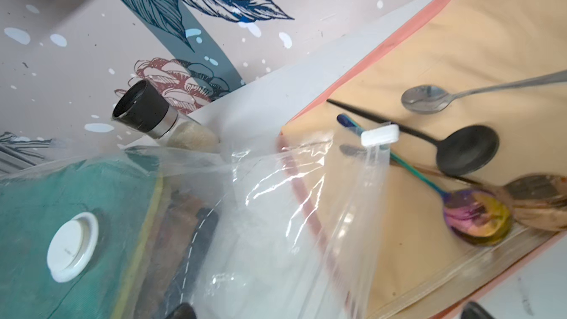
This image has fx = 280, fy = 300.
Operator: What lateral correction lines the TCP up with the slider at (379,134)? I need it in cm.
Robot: right 4.4
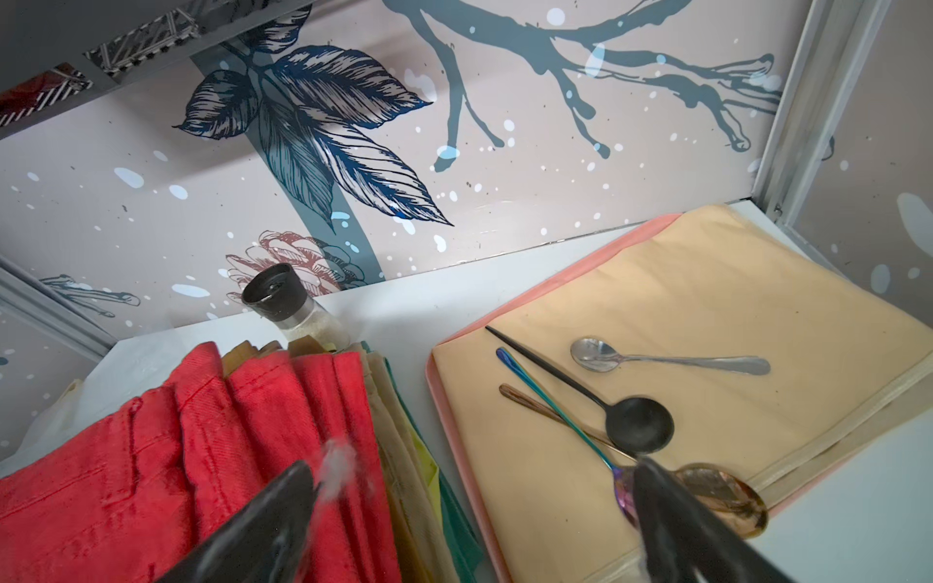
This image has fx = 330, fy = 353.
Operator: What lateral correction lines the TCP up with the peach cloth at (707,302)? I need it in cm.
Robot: right 24.5
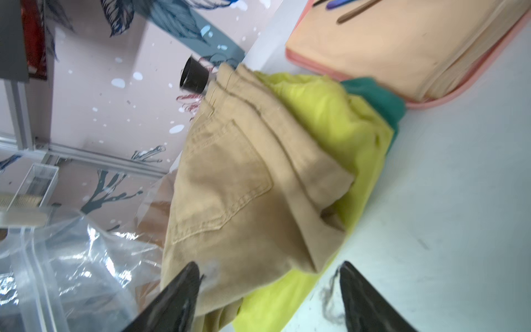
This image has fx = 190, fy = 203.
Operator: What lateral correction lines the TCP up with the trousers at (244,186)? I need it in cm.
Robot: left 2.1
